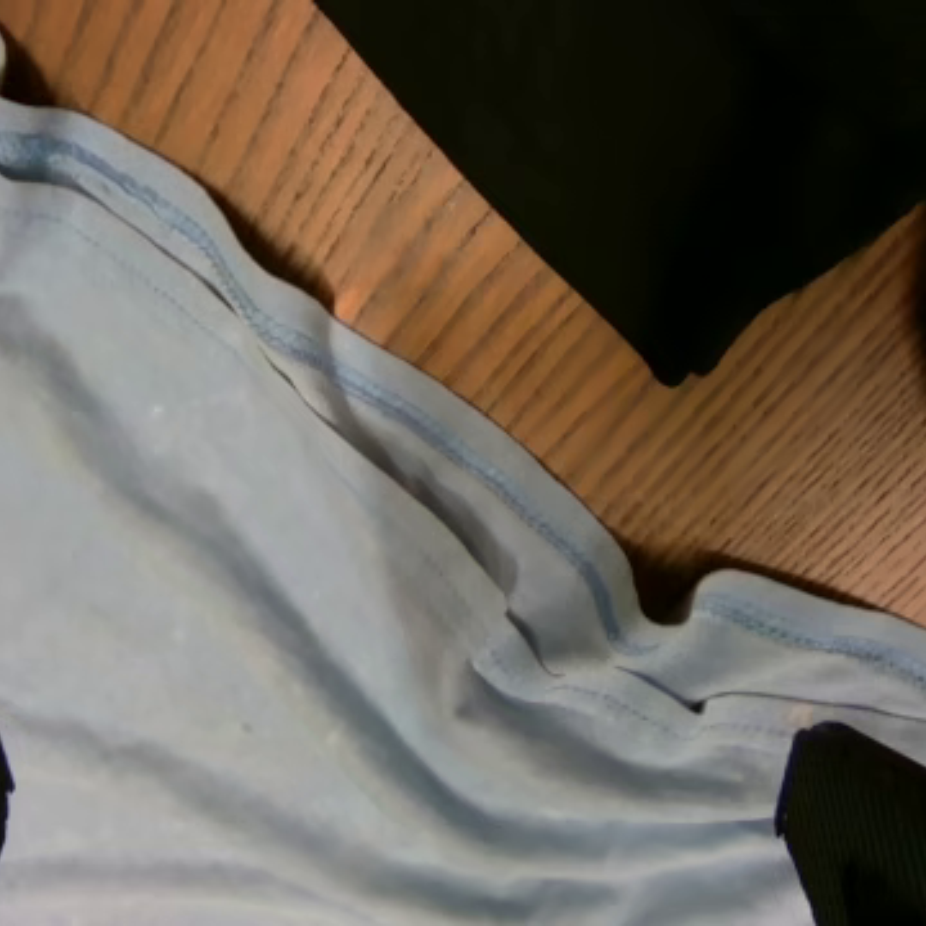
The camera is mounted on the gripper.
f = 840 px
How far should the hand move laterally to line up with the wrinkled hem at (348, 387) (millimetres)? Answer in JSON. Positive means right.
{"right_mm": -12}
